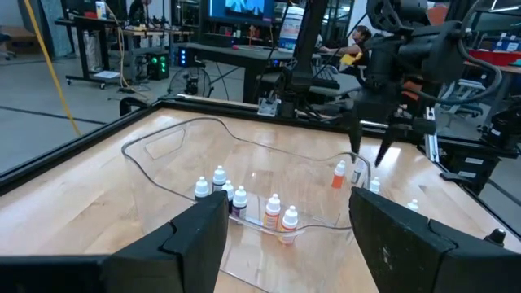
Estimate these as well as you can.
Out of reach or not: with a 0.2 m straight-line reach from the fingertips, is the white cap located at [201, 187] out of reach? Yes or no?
Yes.
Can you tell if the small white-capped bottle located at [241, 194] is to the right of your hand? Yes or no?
No.
